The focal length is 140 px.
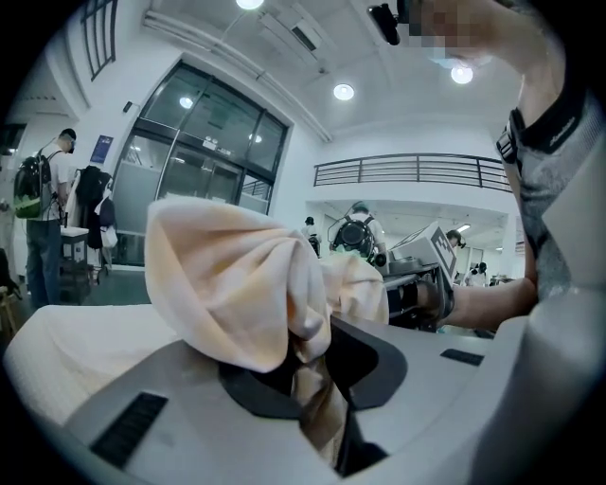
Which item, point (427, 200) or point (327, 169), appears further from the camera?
point (327, 169)

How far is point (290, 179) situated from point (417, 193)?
3.172 m

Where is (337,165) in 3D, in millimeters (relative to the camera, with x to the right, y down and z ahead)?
(925, -2299, 3932)

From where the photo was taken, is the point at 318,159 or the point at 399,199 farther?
the point at 318,159

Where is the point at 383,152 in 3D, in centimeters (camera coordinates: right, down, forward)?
(199.6, -233.4, 313.1)

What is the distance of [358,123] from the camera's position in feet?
11.282

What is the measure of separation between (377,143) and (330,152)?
1482 mm

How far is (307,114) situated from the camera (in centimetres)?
328.9

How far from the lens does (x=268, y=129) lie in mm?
3257

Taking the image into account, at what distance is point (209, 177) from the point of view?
96.32 inches

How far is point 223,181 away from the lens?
2685mm

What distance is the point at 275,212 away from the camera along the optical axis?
3572 mm

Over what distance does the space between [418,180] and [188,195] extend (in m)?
4.819

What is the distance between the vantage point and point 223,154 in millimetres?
2523

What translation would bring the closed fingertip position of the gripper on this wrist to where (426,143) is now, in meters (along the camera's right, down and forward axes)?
(2.911, -2.460, 2.341)

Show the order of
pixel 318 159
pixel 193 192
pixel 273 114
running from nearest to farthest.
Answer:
1. pixel 193 192
2. pixel 273 114
3. pixel 318 159

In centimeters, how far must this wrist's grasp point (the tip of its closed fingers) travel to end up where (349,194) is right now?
387.9

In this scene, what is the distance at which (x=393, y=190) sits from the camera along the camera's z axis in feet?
9.600

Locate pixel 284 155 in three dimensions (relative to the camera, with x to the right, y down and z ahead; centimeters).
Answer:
(-60.0, -236.0, 354.4)

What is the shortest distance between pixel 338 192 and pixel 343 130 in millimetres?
2283

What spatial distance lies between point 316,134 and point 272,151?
1789mm

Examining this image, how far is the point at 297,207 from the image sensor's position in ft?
13.514

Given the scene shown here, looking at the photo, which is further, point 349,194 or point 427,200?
point 349,194

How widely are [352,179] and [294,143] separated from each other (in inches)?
77.22

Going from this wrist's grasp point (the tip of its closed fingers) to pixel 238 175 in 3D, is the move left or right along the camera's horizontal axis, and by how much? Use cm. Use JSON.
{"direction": "left", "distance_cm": 155.4}

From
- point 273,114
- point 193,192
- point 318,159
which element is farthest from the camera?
point 318,159
